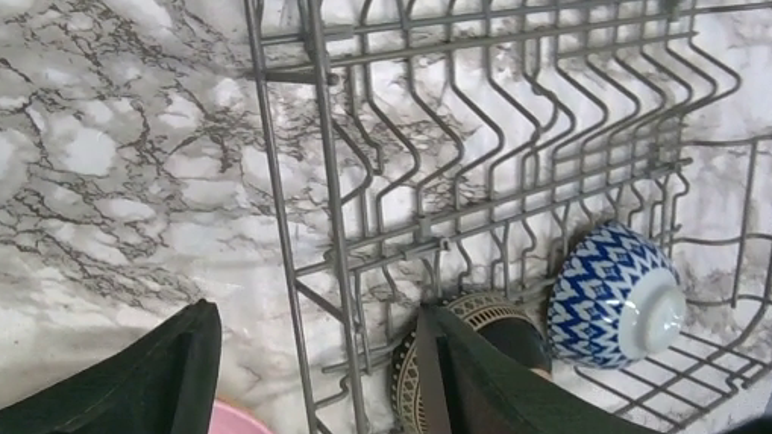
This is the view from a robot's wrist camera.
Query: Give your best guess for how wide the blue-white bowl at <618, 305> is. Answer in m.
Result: 0.094 metres
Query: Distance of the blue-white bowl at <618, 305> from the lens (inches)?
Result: 16.1 inches
